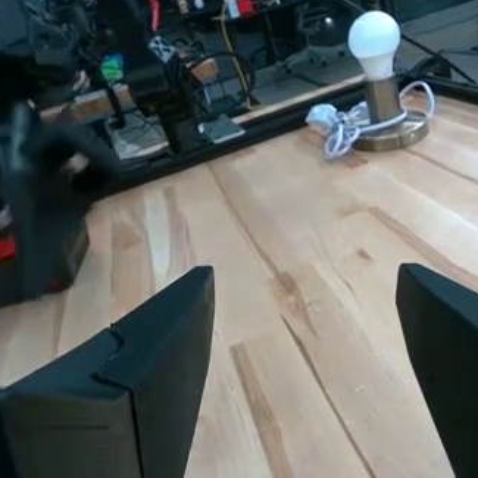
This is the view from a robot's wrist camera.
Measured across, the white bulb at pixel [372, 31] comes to 5.8 centimeters.
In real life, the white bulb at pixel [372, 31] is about 8.2 centimeters long.
